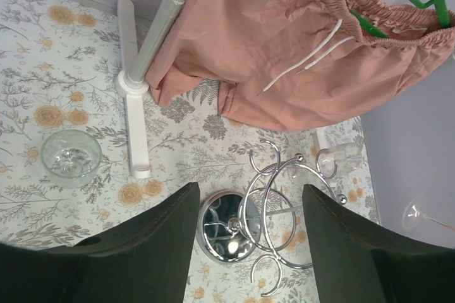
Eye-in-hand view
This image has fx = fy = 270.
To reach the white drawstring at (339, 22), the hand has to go right.
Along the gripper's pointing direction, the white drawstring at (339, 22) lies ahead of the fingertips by 298 millimetres.
